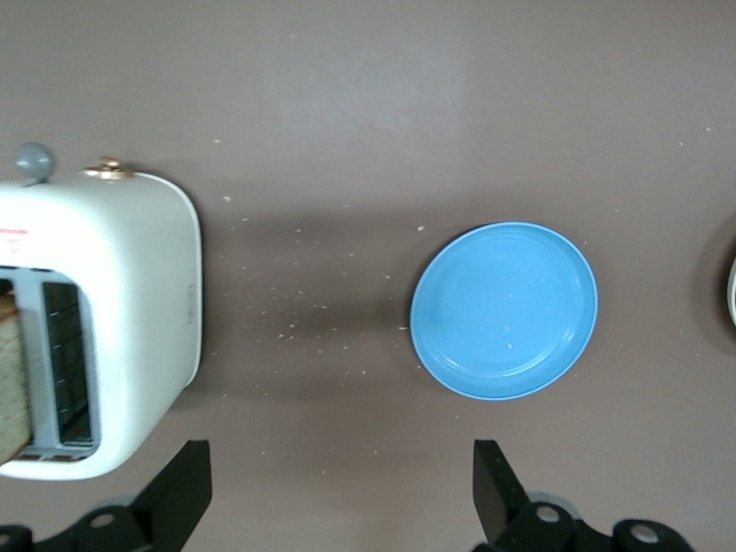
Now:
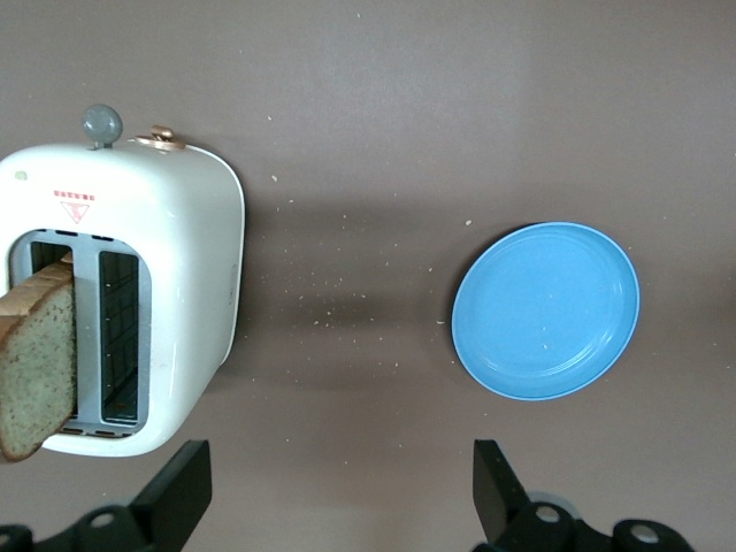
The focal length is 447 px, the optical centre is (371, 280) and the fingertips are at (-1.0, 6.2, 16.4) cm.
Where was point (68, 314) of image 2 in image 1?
[16, 344]
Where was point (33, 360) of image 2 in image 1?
out of view
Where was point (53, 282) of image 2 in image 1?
out of view
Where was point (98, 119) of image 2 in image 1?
[31, 156]
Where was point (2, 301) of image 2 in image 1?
out of view
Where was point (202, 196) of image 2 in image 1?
[144, 222]
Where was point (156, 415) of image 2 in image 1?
[112, 436]
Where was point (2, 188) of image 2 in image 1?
out of view
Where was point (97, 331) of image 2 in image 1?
[45, 359]
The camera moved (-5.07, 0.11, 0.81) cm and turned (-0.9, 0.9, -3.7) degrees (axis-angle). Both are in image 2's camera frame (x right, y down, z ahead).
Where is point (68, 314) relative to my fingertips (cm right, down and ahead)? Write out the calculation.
Same point in image 1: (16, 344)
Lens distortion: small
Corrected for the turn = (16, 344) rotated by (0.9, -0.9, 3.7) degrees = (2, 314)
Disparity in x = 2 − 68 = -66 px
Pixels from centre = 2 − 371 = -369 px
Depth = (focal length × move right − pixels from centre × move ahead) / disparity = (447 × (-5.07) − (-369) × 0.81) / (-66) = (-2266.29 − (-298.89)) / (-66) = -1967.4 / (-66) = 29.8 cm
Right of the camera ≈ -20.5 cm
Down from the camera ≈ 2.3 cm
Offset = (right, down, depth) − fingertips = (-20.5, 2.3, 29.8) − (-1.0, 6.2, 16.4) = (-19.5, -3.9, 13.4) cm
Between the fingers? no
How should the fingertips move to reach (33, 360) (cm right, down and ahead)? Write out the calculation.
Same point in image 1: out of view, so can't triangulate
Depth by eye ≈ 26.4 cm
Right of the camera ≈ -20.2 cm
Down from the camera ≈ 4.8 cm
Offset = (right, down, depth) − fingertips = (-20.2, 4.8, 26.4) − (-1.0, 6.2, 16.4) = (-19.2, -1.4, 10.0) cm
Between the fingers? no
